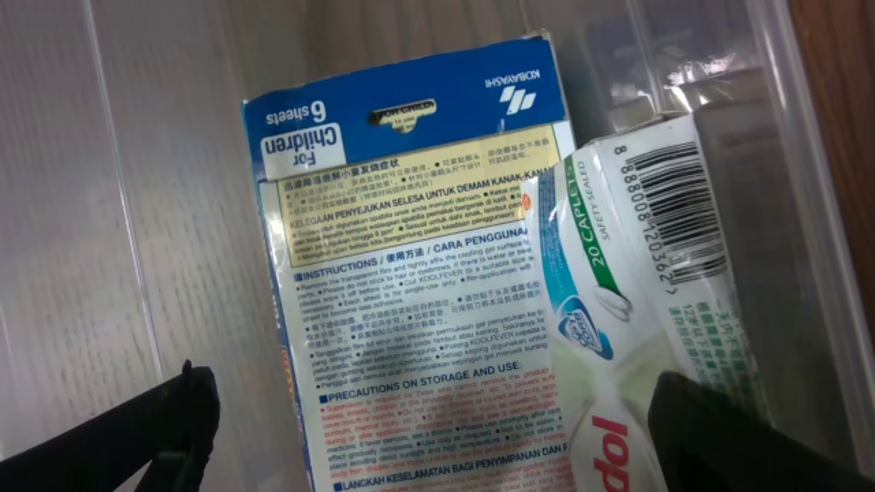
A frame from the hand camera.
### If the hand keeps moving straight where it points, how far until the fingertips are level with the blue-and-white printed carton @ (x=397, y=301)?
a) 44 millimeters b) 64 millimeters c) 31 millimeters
a) 44 millimeters

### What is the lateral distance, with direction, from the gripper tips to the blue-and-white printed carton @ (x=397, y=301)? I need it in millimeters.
Left 11 millimeters

